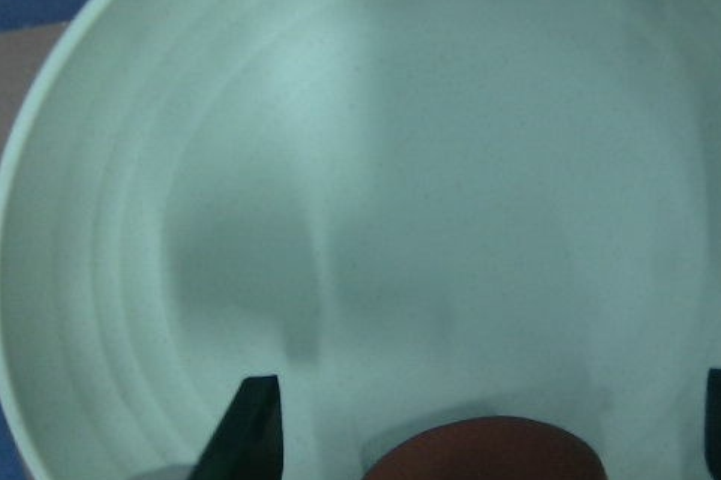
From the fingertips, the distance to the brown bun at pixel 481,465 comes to 21 millimeters.
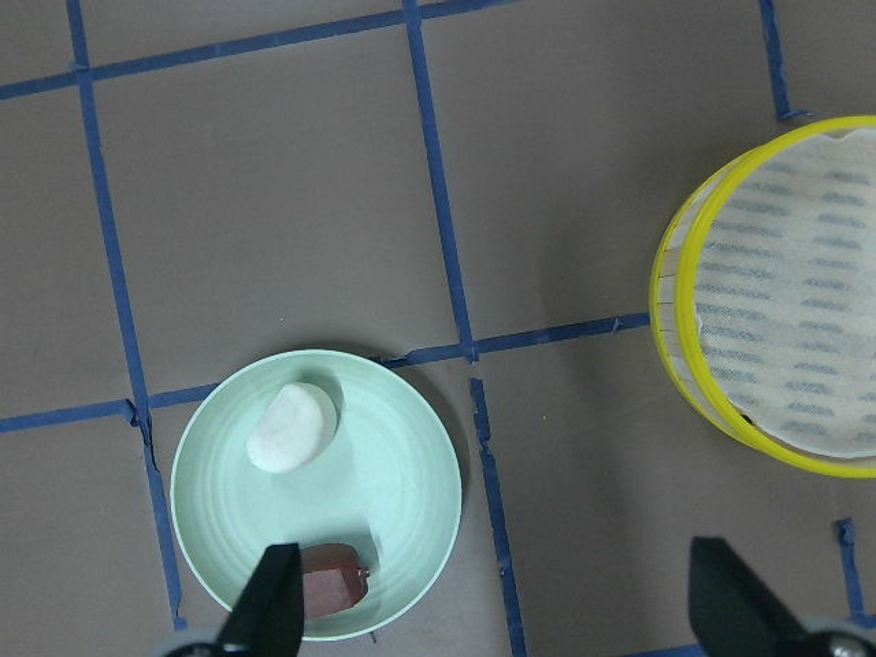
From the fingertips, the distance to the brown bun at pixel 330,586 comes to 293 millimeters.
